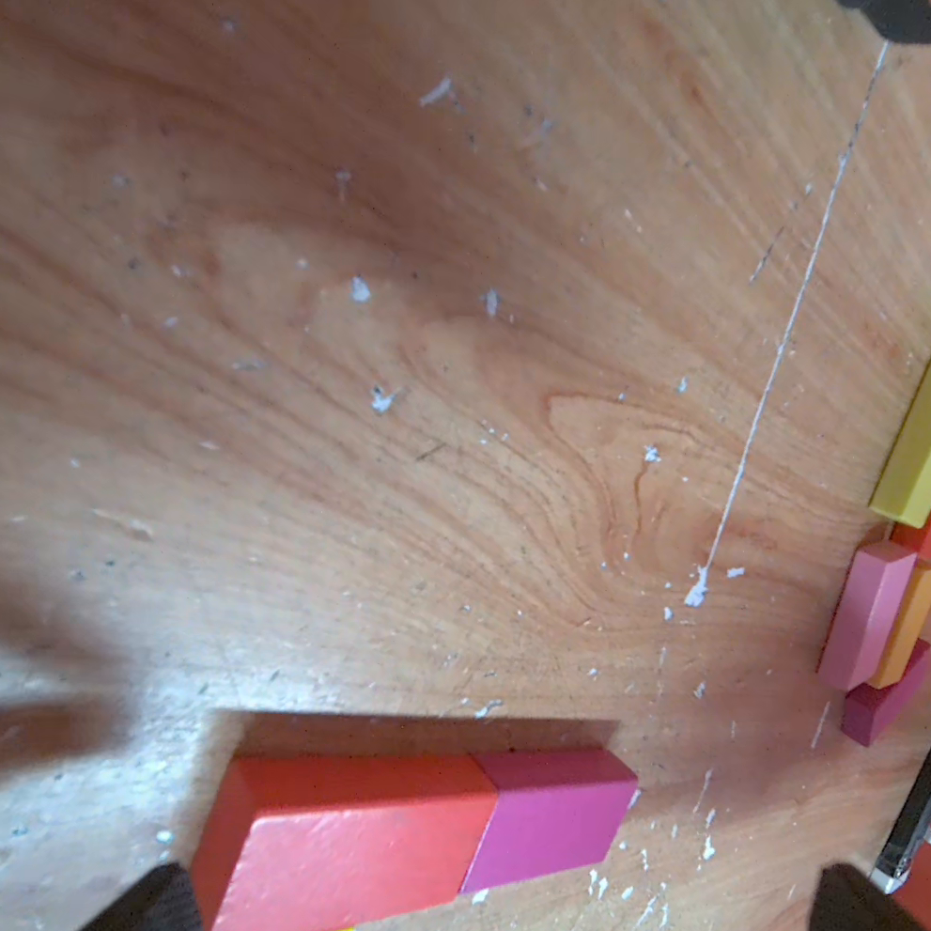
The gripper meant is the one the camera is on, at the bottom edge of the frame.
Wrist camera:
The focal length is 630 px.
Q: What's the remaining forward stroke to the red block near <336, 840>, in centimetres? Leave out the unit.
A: 2.2
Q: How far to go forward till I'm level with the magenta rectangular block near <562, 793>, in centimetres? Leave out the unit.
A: 5.7
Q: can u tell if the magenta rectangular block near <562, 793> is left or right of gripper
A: right
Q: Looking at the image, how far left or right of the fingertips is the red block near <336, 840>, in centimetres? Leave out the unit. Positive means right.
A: -3.2
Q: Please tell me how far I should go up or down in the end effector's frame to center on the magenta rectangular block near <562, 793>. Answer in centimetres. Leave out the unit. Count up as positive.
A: -4.2
